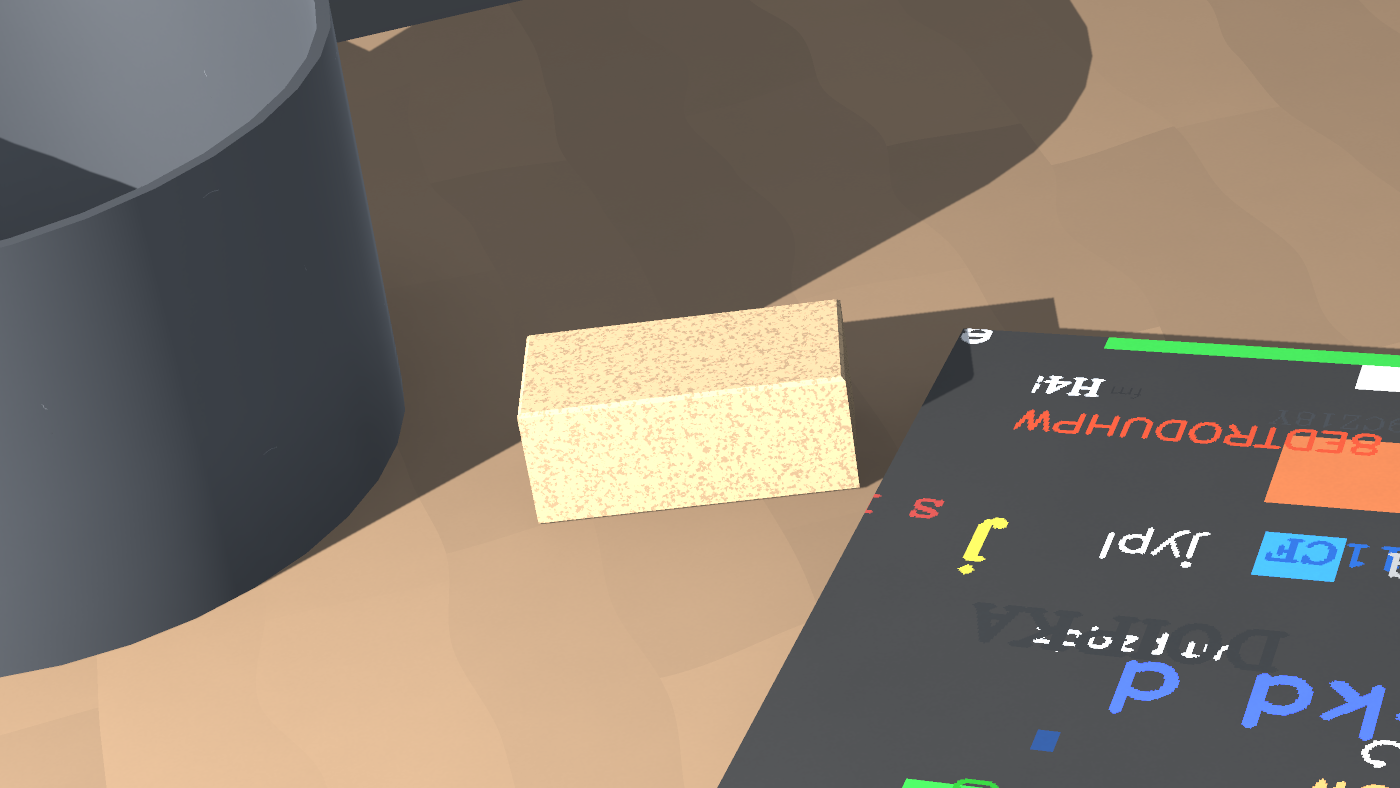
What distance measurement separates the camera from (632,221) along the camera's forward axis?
2.405 ft

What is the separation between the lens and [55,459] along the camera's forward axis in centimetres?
57.9

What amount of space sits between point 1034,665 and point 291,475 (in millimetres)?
169

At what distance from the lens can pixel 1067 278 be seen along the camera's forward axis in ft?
2.227

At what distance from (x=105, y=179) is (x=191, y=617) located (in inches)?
6.17

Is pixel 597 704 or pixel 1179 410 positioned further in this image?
pixel 1179 410

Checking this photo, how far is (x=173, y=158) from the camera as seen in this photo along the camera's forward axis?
71.7cm

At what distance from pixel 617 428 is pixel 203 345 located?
3.38 inches

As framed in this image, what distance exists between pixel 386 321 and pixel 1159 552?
7.44 inches

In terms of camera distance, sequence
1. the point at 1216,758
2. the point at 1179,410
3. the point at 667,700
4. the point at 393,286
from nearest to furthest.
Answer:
the point at 1216,758 < the point at 667,700 < the point at 1179,410 < the point at 393,286

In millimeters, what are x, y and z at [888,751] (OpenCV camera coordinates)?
(33, 63, 522)

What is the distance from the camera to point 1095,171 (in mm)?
721

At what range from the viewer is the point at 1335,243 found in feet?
2.215

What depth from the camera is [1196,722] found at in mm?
517

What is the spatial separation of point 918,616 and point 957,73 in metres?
0.258

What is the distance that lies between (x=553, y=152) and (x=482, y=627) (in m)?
0.210

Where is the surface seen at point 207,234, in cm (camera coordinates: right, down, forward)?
(-9.6, -3.1, 57.9)

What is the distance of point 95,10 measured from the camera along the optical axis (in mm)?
701

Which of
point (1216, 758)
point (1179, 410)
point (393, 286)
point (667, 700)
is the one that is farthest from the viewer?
point (393, 286)

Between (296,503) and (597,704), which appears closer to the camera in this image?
(597,704)

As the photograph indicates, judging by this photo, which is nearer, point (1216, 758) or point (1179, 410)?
point (1216, 758)

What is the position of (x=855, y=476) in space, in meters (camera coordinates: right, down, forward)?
(0.032, 0.017, 0.614)

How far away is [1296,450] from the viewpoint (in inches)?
23.01
